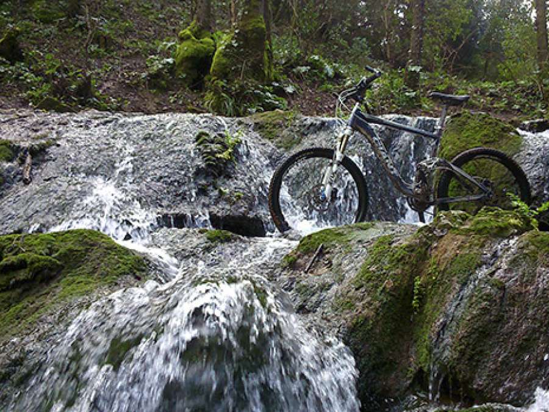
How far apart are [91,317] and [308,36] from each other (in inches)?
572

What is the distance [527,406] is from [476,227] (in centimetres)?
120

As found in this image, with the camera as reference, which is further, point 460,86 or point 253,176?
point 460,86

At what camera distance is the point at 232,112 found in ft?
32.6

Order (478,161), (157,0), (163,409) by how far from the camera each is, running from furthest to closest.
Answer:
(157,0) > (478,161) > (163,409)

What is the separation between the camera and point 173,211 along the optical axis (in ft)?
21.2

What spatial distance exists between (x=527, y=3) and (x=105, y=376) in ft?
65.8

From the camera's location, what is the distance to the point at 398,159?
24.5 ft

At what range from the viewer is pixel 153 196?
667 centimetres

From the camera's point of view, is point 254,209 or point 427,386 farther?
point 254,209

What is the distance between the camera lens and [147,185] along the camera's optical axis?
683 centimetres

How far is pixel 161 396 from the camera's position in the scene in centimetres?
268

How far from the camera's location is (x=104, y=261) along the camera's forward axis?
395 cm

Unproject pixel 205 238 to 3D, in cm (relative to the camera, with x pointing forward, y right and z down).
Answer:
(531, -69, 32)

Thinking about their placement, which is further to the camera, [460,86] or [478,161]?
[460,86]

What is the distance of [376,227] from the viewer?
460 centimetres

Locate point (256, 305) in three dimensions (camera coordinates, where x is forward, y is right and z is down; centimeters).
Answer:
(320, -11, 60)

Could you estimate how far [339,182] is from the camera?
19.3ft

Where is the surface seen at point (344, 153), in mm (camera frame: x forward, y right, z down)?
(5756, 764, -573)

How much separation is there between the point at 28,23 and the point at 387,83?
10.3 meters

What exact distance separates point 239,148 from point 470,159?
124 inches

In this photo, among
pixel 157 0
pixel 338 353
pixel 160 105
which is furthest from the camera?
pixel 157 0

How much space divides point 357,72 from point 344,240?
36.7 ft
